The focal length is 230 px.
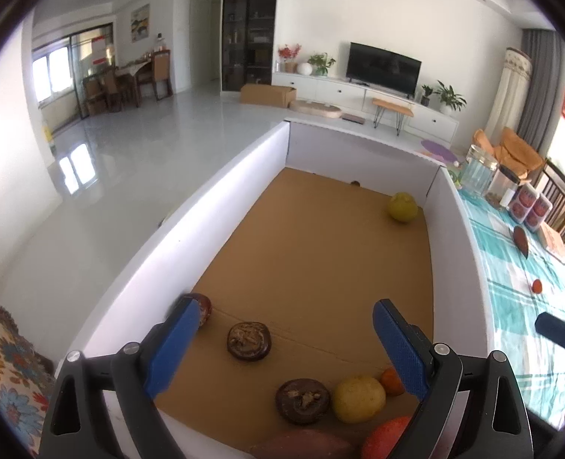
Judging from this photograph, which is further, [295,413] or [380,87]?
[380,87]

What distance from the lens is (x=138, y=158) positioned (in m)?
1.616

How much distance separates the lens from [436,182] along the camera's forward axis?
13.03 inches

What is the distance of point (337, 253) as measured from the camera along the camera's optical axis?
29.3 cm

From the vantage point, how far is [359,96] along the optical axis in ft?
7.425

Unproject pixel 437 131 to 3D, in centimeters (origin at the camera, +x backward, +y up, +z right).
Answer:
(-208.5, 117.5, 181.3)

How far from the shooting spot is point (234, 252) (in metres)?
0.283

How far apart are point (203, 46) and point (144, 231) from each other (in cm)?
385.1

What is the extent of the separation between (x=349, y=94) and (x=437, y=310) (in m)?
2.727

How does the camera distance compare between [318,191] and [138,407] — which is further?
[318,191]

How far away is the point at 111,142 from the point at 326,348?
276.9 cm

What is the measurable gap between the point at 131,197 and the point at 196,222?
142.1cm

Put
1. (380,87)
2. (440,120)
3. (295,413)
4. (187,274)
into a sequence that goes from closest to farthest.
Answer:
(295,413) → (187,274) → (440,120) → (380,87)

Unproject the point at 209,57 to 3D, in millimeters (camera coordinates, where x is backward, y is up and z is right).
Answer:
(-3235, 3187, -1354)

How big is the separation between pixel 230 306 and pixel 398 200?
28.8 cm

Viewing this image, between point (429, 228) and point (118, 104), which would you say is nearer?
point (429, 228)

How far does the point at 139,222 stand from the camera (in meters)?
1.136

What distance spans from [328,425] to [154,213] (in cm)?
133.0

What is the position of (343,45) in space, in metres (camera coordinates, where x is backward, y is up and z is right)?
(-2.032, 2.199, 0.708)

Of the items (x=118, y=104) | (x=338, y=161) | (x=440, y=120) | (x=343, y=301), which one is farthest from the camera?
(x=118, y=104)

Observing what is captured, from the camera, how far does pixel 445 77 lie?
5.722 ft

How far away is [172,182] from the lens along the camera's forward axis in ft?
4.569

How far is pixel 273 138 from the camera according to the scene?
334 mm
